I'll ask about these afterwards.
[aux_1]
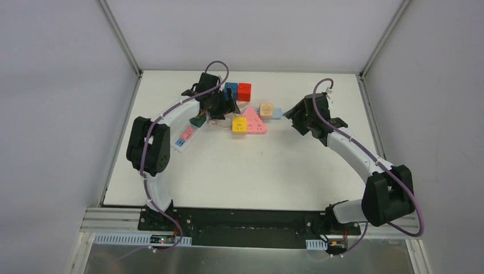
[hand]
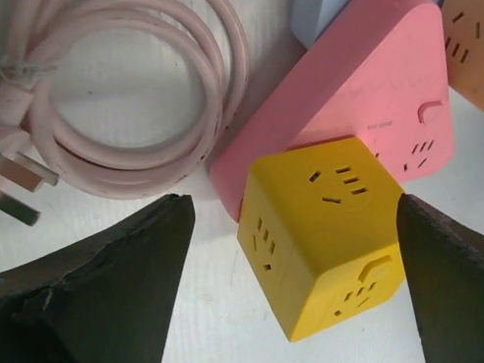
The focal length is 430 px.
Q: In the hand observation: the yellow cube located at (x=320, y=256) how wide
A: 7.4 centimetres
